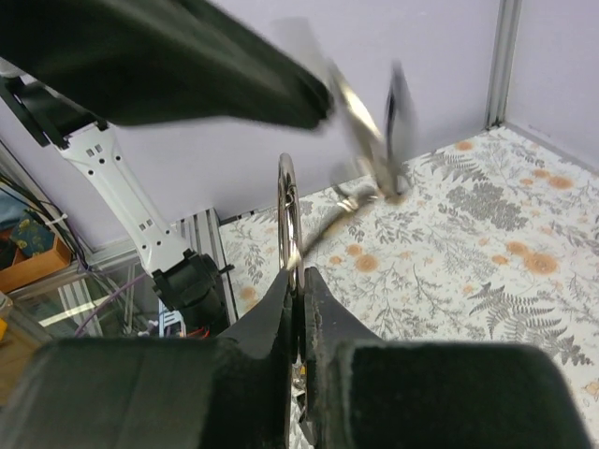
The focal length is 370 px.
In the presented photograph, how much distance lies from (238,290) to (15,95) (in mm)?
407

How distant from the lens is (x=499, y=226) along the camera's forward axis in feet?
2.061

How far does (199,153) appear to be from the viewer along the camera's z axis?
76.6 centimetres

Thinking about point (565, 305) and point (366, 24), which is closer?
point (565, 305)

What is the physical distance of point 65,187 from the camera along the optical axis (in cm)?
72.2

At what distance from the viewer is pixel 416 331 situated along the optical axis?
1.690 feet

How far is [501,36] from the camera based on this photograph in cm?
78.2

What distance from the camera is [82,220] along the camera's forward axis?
0.775 m

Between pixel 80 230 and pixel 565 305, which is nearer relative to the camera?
pixel 565 305

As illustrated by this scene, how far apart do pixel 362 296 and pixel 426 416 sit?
56.3cm

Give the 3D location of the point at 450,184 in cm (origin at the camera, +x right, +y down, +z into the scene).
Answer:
(29.9, -8.9, 73.9)

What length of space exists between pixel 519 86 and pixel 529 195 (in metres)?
0.306

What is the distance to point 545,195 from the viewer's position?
663 millimetres

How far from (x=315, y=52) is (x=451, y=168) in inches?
14.51

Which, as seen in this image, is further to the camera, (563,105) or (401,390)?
(563,105)

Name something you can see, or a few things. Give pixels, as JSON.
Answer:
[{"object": "keyring", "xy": [289, 201]}]

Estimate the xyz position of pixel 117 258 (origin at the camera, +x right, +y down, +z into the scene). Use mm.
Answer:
(-403, 65, 792)

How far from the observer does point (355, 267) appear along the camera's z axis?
0.627 meters
